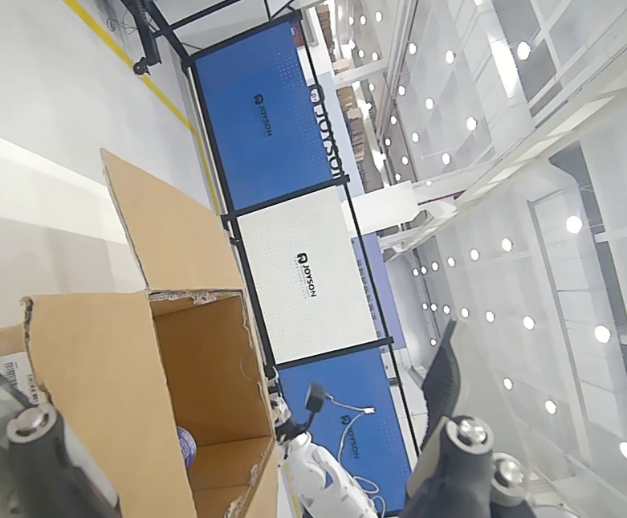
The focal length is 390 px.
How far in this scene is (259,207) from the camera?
342.4 centimetres

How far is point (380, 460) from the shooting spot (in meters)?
3.160

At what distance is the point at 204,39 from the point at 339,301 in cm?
257.7

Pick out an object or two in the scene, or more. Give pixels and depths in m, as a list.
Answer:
- box [108,360]: 0.206 m

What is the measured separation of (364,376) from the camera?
3263mm

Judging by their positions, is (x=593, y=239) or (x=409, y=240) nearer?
(x=593, y=239)

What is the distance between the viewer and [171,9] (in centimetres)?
300.0

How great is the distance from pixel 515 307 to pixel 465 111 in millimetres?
2952

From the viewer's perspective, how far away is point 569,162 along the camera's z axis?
4.910 m

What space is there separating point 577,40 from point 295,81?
2765 mm

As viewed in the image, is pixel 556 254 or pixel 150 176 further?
pixel 556 254

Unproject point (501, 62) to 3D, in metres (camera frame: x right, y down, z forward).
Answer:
(2.124, -2.225, 4.849)

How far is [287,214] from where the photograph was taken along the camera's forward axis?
3.379m

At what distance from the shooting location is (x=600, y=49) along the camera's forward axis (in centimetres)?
382.0

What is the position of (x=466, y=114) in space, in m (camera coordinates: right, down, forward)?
(2.119, -2.008, 5.906)

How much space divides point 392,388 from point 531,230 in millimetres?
3375

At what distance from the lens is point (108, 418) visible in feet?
0.622

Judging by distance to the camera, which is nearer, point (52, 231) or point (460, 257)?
point (52, 231)
